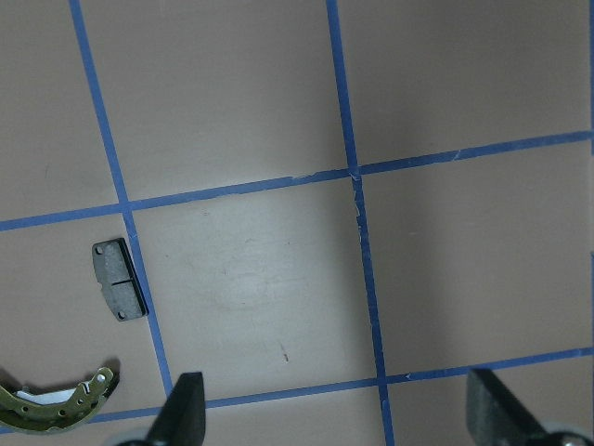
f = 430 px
Input: Depth to the surface at (458, 369), please. I need it in centimetres.
Output: Estimated at 48.3 cm.
Input: Distance of the surface at (192, 154) from camera < 100 cm?
Output: Yep
Input: distance camera the surface at (248, 32)
I need it in centimetres.
Output: I'd estimate 41.0 cm.
Input: depth of the surface at (438, 337)
I need it in centimetres.
Output: It's about 47.5 cm away.
Input: Looking at this photo, what's the depth of the surface at (506, 321), in centimetres?
Output: About 47.1 cm.
